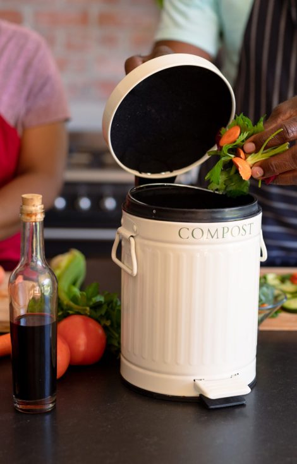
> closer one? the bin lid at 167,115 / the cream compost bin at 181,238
the cream compost bin
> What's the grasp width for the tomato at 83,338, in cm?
7 centimetres
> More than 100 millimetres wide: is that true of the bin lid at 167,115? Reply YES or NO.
YES
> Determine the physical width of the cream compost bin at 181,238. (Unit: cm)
18 centimetres
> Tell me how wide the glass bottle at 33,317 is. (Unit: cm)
5 centimetres
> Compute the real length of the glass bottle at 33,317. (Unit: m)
0.26 metres
